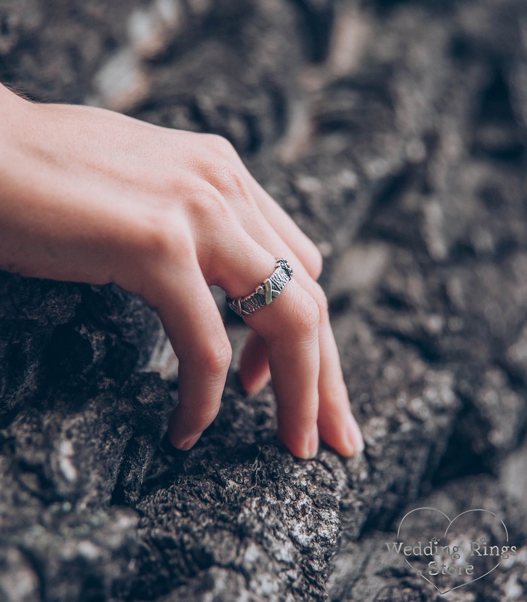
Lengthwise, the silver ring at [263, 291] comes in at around 2 centimeters.
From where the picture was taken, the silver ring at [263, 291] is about 18 centimeters away.
